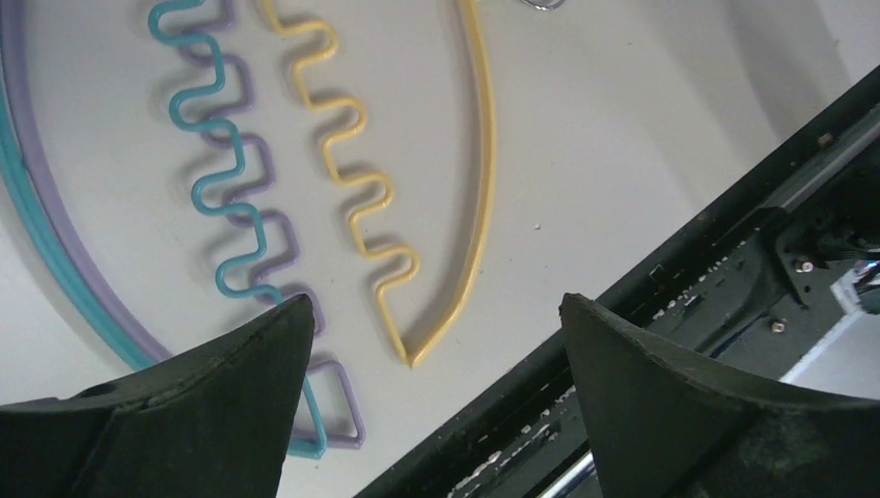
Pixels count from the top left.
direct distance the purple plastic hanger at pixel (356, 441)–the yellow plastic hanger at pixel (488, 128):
8.7 inches
